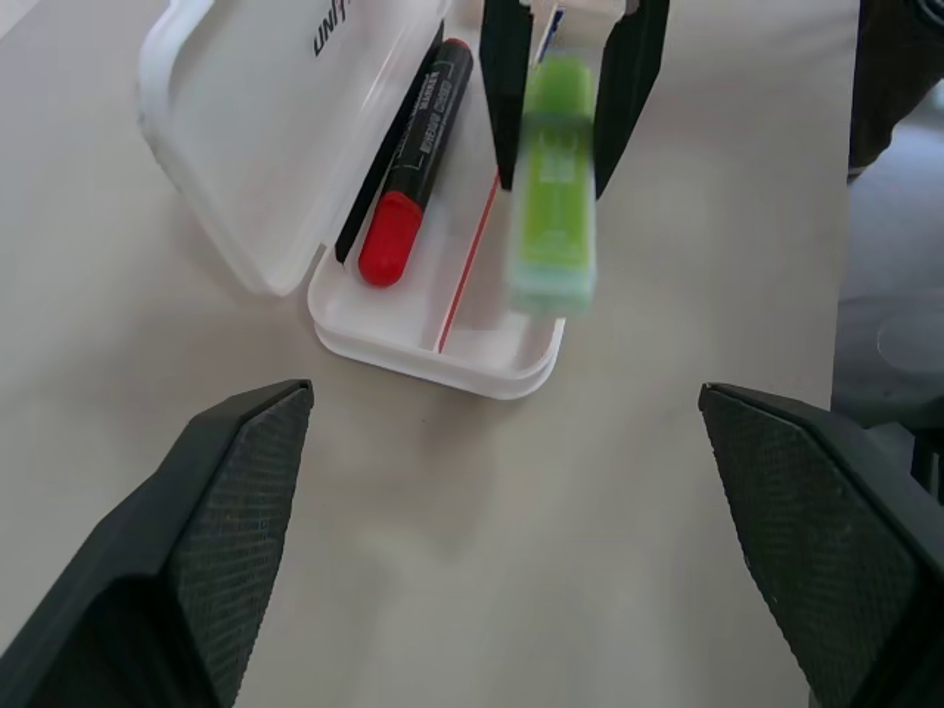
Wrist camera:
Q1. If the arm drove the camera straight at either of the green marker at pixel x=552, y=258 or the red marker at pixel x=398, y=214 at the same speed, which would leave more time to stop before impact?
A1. the red marker

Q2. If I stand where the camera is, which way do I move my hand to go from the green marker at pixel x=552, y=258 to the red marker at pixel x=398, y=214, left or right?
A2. left

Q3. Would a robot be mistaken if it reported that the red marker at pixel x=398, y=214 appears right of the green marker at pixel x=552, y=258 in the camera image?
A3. yes

